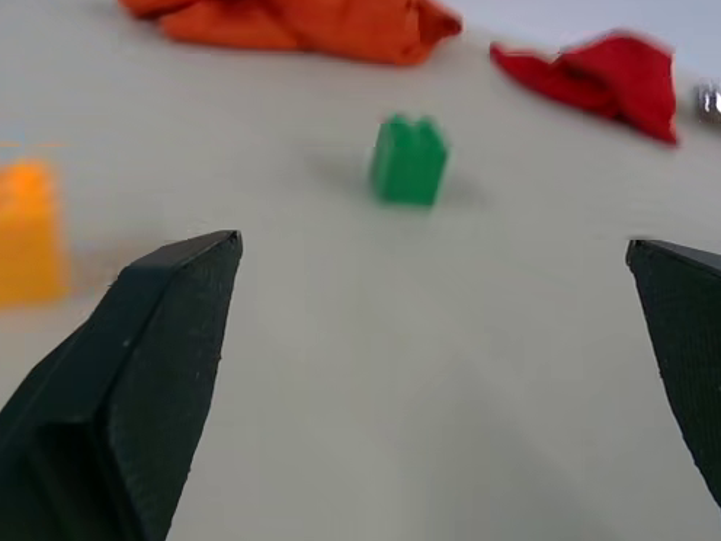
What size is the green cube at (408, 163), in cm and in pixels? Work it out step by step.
True size ~ 4.3 cm
Edge pixels: (405, 202), (413, 122)
Apparent size = sqrt((413 - 405)**2 + (202 - 122)**2) = 80 px
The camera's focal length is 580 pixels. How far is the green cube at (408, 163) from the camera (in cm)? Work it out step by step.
Distance = focal length * true size / apparent size = 580 * 4.3 / 80 = 31.2 cm
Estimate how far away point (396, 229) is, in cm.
29.8
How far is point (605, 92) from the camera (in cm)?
52.5
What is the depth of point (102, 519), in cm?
6.1
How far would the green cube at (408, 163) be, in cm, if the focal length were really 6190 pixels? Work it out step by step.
Distance = focal length * true size / apparent size = 6190 * 4.3 / 80 = 332.7 cm
